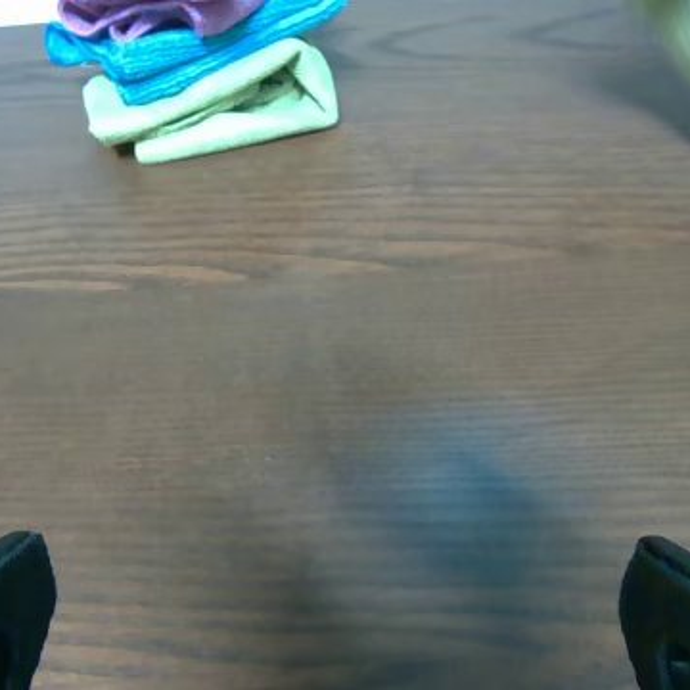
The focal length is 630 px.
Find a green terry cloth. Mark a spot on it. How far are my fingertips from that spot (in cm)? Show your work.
Where the fingertips would meet: pixel (323, 566), depth ~ 9.5 cm
Green terry cloth: pixel (263, 102), depth ~ 39.2 cm
Ahead = object depth - fingertip depth = 39.2 - 9.5 = 29.7 cm
Right of the fingertips ~ -4.1 cm
Down from the fingertips ~ -18.7 cm
Total distance = sqrt(ahead**2 + right**2 + down**2) = sqrt(29.7**2 + (-4.1)**2 + (-18.7)**2) = 35.3 cm
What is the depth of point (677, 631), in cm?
8.0
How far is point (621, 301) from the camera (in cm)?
29.1
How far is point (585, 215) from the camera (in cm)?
33.1
